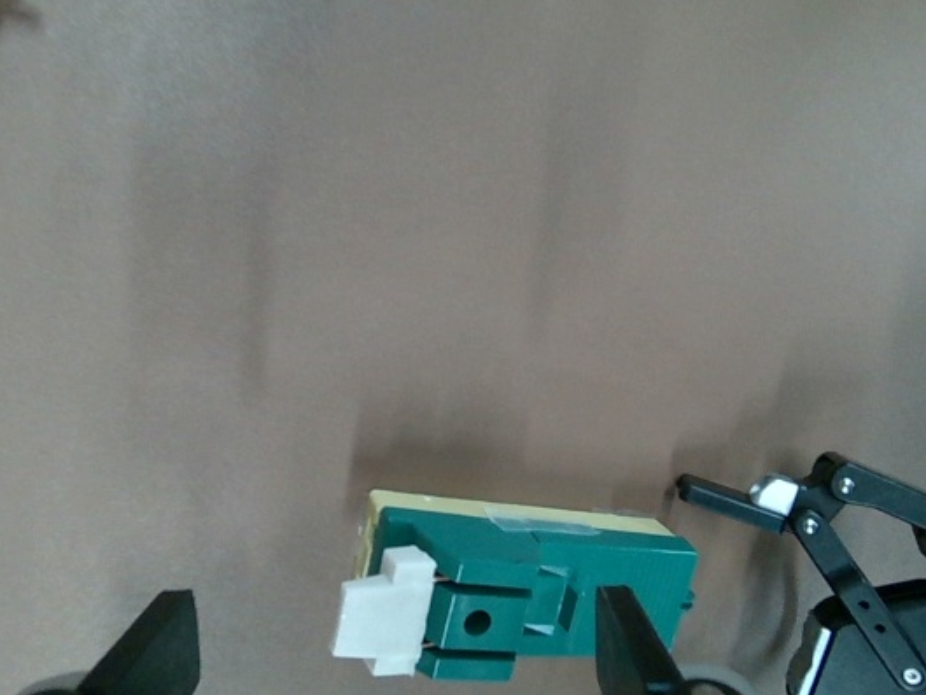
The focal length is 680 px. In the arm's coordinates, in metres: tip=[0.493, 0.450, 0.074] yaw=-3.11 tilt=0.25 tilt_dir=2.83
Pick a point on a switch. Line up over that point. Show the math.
Switch: pixel (526, 603)
Spot straight below the gripper: (356, 482)
Offset right in the picture ~ 0.047 m
Offset up in the picture ~ -0.029 m
Picture right, in the arm's axes = (cos(yaw), sin(yaw)) = (cos(-3.11), sin(-3.11)) = (-1.000, -0.032)
Picture up, in the arm's axes = (-sin(yaw), cos(yaw)) = (0.032, -1.000)
Move = offset right * picture right + offset up * picture up = 0.047 * (-1.000, -0.032) + (-0.029) * (0.032, -1.000) = (-0.048, 0.027) m
New position = tip + move = (0.493, 0.450) + (-0.048, 0.027) = (0.445, 0.477) m
Distance to move = sqrt((-0.048)**2 + 0.027**2) = 0.055 m
Lined up before the move (within 0.02 m)? 0.055 >= 0.02, so no
